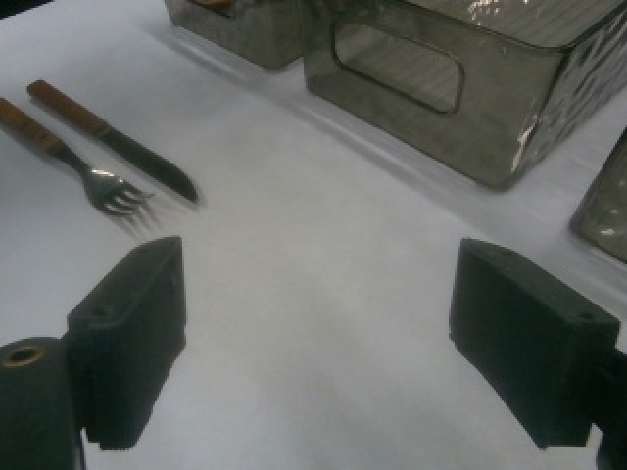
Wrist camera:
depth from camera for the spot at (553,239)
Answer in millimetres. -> 203
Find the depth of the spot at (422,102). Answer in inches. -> 8.7
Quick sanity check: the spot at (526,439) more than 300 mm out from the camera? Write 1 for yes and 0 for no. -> 0
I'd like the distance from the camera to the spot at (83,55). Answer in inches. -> 13.8
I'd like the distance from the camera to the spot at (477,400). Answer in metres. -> 0.161
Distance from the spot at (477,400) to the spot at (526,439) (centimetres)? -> 1.9
